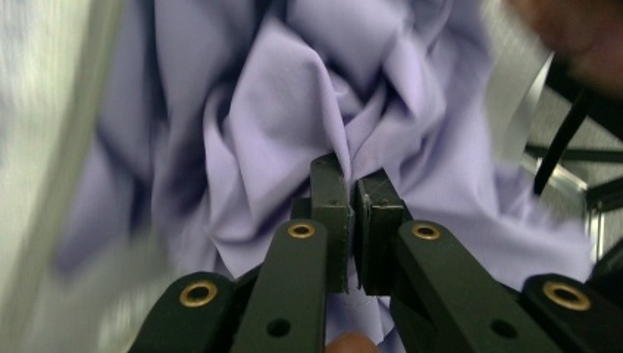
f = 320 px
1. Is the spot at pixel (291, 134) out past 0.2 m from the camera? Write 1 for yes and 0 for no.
0
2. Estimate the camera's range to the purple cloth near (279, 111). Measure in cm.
10 cm
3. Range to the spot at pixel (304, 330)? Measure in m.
0.05 m
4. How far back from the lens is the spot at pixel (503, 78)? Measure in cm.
23 cm
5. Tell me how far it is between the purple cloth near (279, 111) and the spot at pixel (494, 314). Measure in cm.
8 cm
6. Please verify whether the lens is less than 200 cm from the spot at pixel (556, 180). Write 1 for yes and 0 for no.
1
